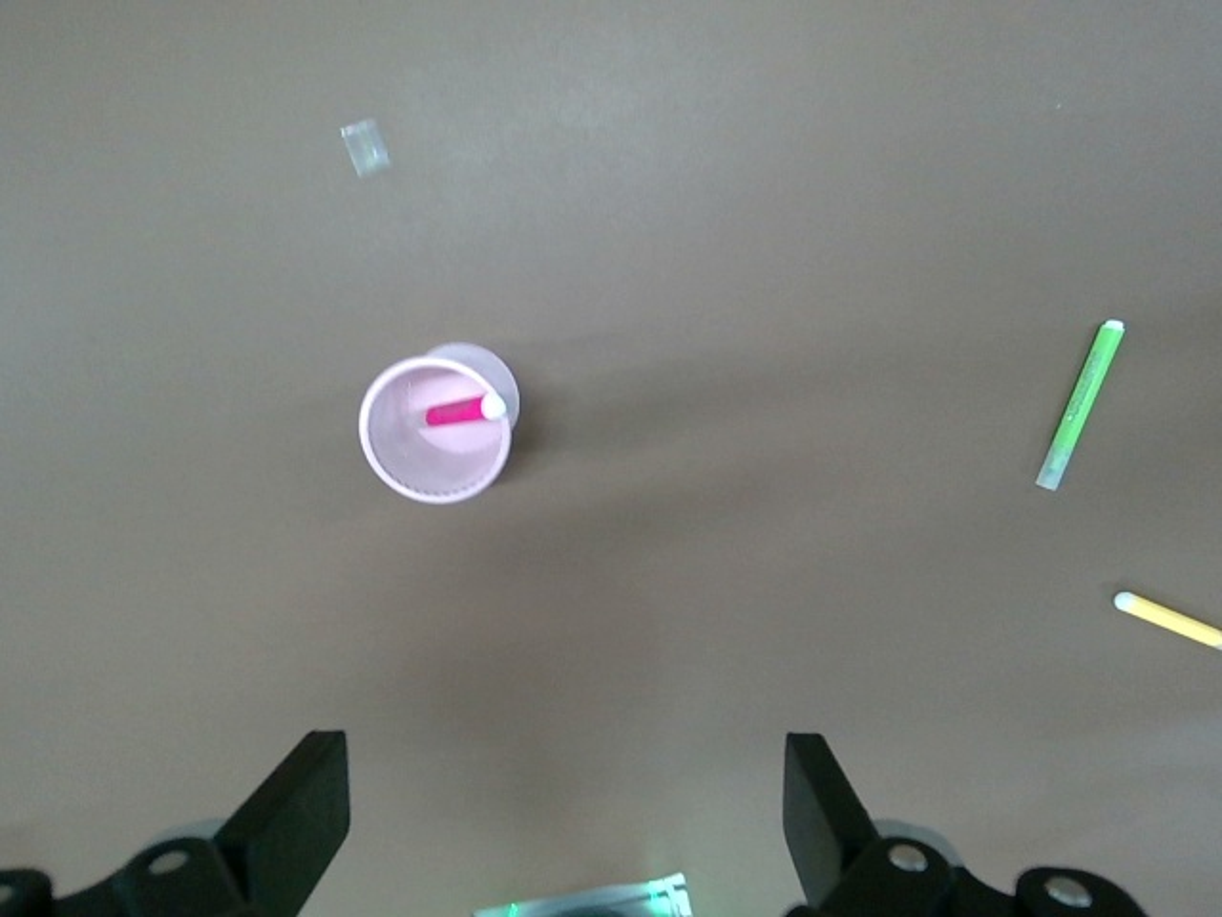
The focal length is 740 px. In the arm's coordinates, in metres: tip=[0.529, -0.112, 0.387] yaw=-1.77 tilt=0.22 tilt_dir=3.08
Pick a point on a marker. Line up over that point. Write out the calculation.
Marker: at (464, 411)
Going straight down, the gripper lands at: (585, 388)
Gap right in the picture ≈ -0.086 m
Gap up in the picture ≈ -0.012 m
Picture right, in the arm's axes = (cos(yaw), sin(yaw)) = (cos(-1.77), sin(-1.77)) = (-0.198, -0.980)
Picture up, in the arm's axes = (-sin(yaw), cos(yaw)) = (0.980, -0.198)
Move = gap right * picture right + gap up * picture up = -0.086 * (-0.198, -0.980) + (-0.012) * (0.980, -0.198) = (0.005, 0.087) m
Target = tip + move = (0.529, -0.112) + (0.005, 0.087) = (0.534, -0.025) m
Length of the move = sqrt(0.005^2 + 0.087^2) = 0.087 m
Lined up before moving (within 0.02 m)? 0.087 >= 0.02, so no
